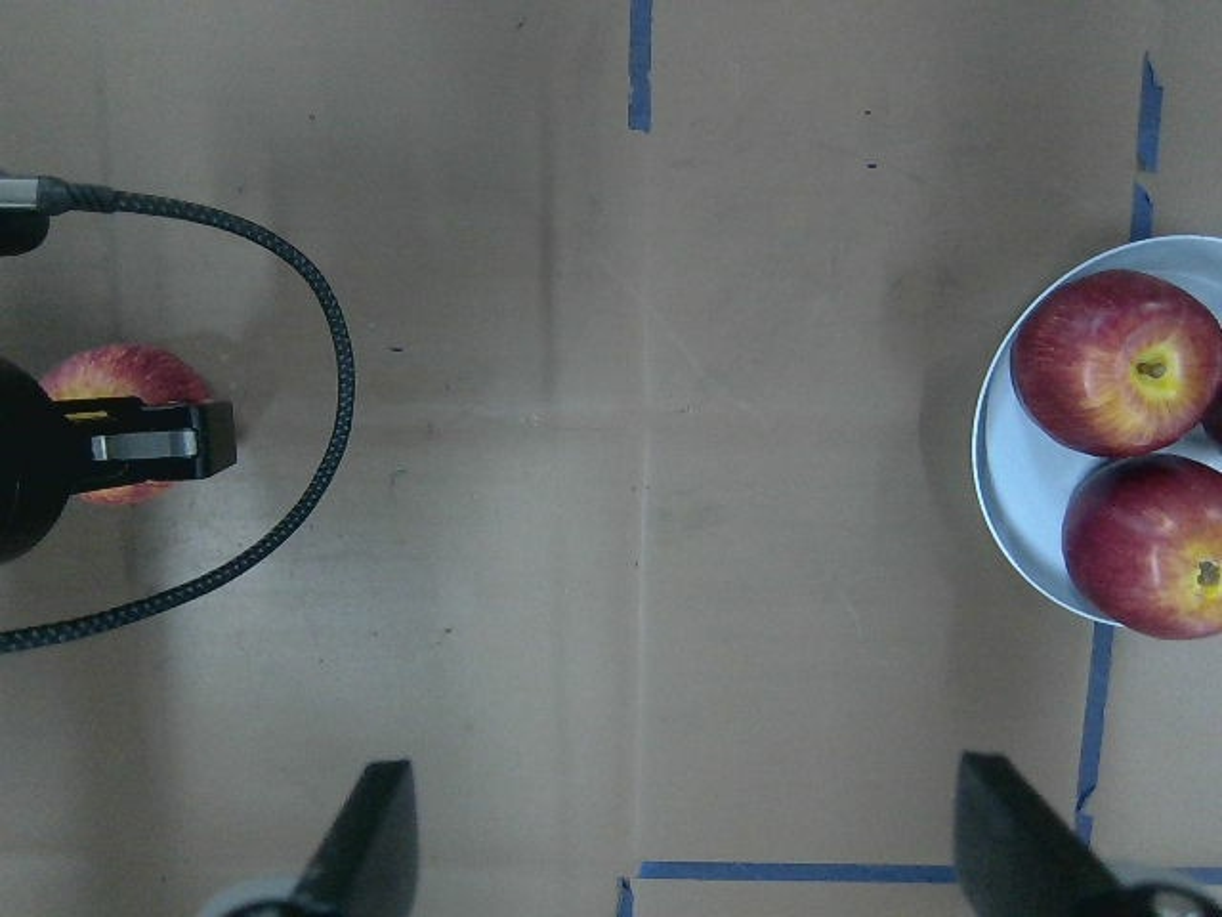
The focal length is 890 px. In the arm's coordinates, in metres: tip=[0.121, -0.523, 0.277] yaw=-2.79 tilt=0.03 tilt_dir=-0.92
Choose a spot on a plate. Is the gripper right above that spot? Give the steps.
Plate: at (1024, 472)
Where the gripper would land: (646, 531)
Gap right in the image ~ 0.179 m
Gap up in the image ~ 0.026 m
Image right, in the arm's axes = (cos(yaw), sin(yaw)) = (cos(-2.79), sin(-2.79)) = (-0.939, -0.344)
Image up, in the arm's axes = (-sin(yaw), cos(yaw)) = (0.344, -0.939)
Move = gap right * image right + gap up * image up = 0.179 * (-0.939, -0.344) + 0.026 * (0.344, -0.939) = (-0.159, -0.086) m
Goal = tip + move = (0.121, -0.523) + (-0.159, -0.086) = (-0.038, -0.609) m
Length of the move = sqrt((-0.159)**2 + (-0.086)**2) = 0.181 m
Lined up (within 0.02 m)? 0.181 >= 0.02, so no
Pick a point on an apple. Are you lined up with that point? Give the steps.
Apple: at (1117, 354)
Where the gripper would land: (646, 531)
Gap right in the image ~ 0.188 m
Gap up in the image ~ 0.079 m
Image right, in the arm's axes = (cos(yaw), sin(yaw)) = (cos(-2.79), sin(-2.79)) = (-0.939, -0.344)
Image up, in the arm's axes = (-sin(yaw), cos(yaw)) = (0.344, -0.939)
Move = gap right * image right + gap up * image up = 0.188 * (-0.939, -0.344) + 0.079 * (0.344, -0.939) = (-0.149, -0.139) m
Goal = tip + move = (0.121, -0.523) + (-0.149, -0.139) = (-0.028, -0.662) m
Length of the move = sqrt((-0.149)**2 + (-0.139)**2) = 0.204 m
Lined up (within 0.02 m)? 0.204 >= 0.02, so no
